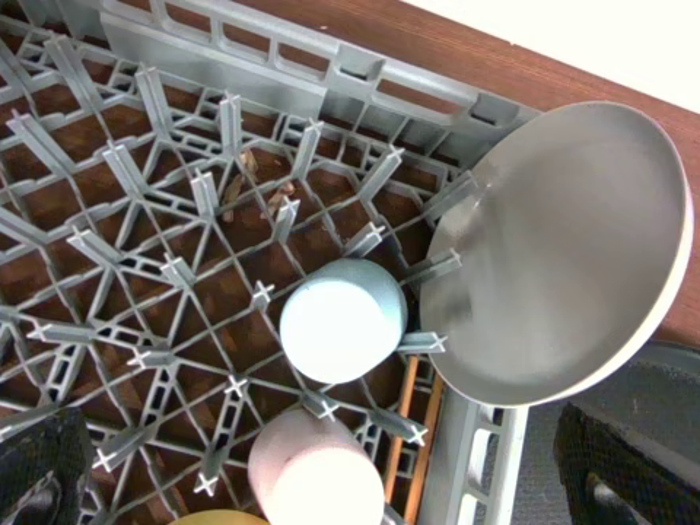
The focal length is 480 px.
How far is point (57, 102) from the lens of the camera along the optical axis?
350 mm

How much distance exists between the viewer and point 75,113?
345 mm

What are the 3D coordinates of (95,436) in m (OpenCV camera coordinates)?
(-0.171, 0.117, 0.307)

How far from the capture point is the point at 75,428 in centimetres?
8.8

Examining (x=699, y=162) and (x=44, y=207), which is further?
(x=699, y=162)

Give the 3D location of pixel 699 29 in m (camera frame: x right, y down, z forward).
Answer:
(0.284, -0.190, 0.398)

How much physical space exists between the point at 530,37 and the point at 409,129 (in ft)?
0.579

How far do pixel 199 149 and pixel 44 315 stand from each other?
0.162m

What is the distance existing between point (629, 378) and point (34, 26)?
0.555 meters

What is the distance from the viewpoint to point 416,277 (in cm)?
35.7

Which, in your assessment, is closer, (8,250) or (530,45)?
(8,250)

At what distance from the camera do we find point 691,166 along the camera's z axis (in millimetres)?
474

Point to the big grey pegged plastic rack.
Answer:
(295, 59)

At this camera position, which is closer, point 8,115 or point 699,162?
point 8,115

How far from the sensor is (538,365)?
257 mm

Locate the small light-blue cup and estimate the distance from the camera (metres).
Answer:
[343, 317], 0.254 metres

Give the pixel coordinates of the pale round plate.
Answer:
[559, 270]

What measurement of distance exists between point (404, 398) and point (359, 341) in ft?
0.369

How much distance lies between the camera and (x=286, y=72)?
335 millimetres

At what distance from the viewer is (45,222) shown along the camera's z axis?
33.0 centimetres
